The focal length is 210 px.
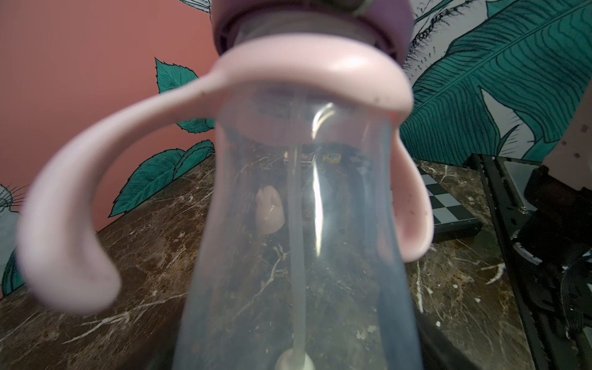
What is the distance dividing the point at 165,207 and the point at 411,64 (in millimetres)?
695

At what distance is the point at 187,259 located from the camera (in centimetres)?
37.5

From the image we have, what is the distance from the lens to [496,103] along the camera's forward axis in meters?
0.498

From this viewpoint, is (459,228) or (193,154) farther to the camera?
(193,154)

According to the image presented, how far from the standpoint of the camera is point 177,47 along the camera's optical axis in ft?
1.841

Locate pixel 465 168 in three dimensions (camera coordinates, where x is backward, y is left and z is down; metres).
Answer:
(-0.525, -0.442, -0.025)

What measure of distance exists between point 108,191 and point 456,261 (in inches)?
27.95

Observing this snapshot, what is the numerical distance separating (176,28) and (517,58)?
81.0 centimetres

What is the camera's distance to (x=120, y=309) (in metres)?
0.315

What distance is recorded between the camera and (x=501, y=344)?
25.3cm

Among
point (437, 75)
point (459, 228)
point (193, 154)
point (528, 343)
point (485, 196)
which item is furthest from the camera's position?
point (193, 154)

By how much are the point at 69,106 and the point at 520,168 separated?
1.001 m

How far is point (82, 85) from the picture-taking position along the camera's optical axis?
412 millimetres

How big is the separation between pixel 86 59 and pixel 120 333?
472 millimetres

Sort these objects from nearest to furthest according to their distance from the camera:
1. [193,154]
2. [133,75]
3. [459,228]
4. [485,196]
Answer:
[459,228] → [485,196] → [133,75] → [193,154]

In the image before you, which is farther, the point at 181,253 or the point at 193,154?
the point at 193,154

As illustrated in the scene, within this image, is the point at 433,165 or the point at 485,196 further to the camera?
the point at 433,165

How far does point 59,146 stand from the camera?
0.397 m

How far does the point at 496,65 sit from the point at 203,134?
2.566 ft

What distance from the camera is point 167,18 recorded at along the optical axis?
52.7cm

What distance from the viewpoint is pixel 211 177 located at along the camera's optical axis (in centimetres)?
56.9

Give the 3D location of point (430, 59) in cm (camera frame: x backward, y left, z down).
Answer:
(-51.1, -34.4, -27.7)

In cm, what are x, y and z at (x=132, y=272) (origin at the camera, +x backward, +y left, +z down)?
(-36.1, 27.5, 15.2)
